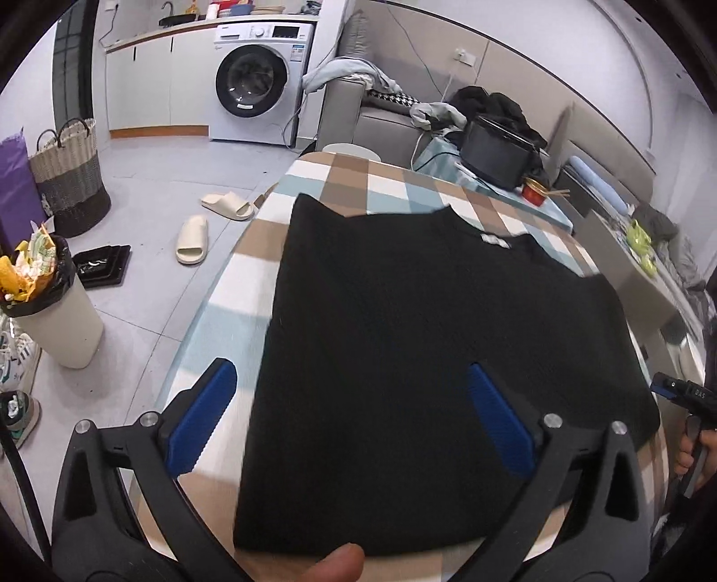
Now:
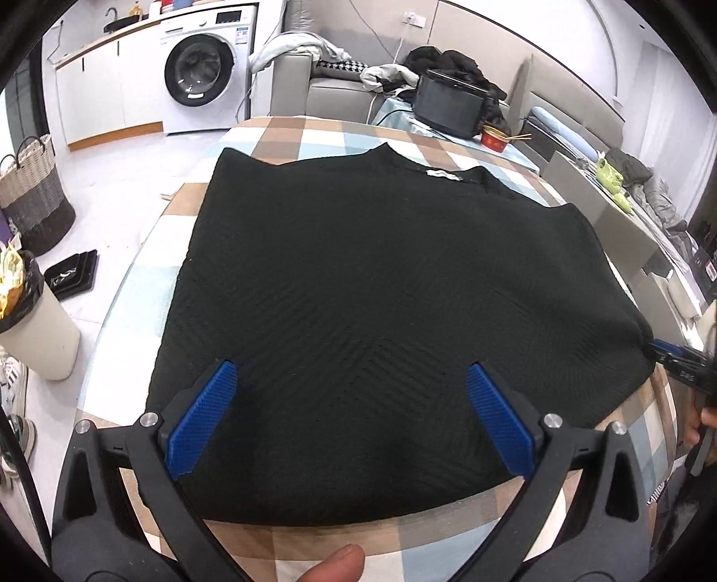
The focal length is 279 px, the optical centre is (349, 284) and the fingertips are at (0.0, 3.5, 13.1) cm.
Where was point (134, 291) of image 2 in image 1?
[210, 333]
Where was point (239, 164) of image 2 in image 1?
[316, 215]
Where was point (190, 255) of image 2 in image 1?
[273, 308]
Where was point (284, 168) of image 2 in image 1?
[356, 222]
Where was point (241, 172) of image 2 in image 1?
[319, 224]
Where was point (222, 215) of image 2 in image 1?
[303, 267]
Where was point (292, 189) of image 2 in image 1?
[364, 245]
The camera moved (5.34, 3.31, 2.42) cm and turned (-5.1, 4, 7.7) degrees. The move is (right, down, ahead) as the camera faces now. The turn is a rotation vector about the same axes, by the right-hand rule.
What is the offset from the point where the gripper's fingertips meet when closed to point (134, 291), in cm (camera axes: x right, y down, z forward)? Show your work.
Match in image 1: (210, 333)
Lens distortion: too large to triangulate
Depth by eye ≈ 18.1 cm
Right of the camera ≈ -17.9 cm
Down from the camera ≈ 0.6 cm
Offset = (right, down, depth) − fingertips = (-17.9, 0.6, 18.1) − (0.0, 3.5, 13.1) = (-17.9, -2.9, 5.0) cm
Between the fingers? no
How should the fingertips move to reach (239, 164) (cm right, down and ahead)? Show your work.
Match in image 1: (316, 215)
Lens distortion: too large to triangulate
Depth by eye ≈ 27.8 cm
Right of the camera ≈ -12.5 cm
Down from the camera ≈ -13.5 cm
Offset = (right, down, depth) − fingertips = (-12.5, -13.5, 27.8) − (0.0, 3.5, 13.1) = (-12.5, -17.0, 14.7) cm
Between the fingers? no
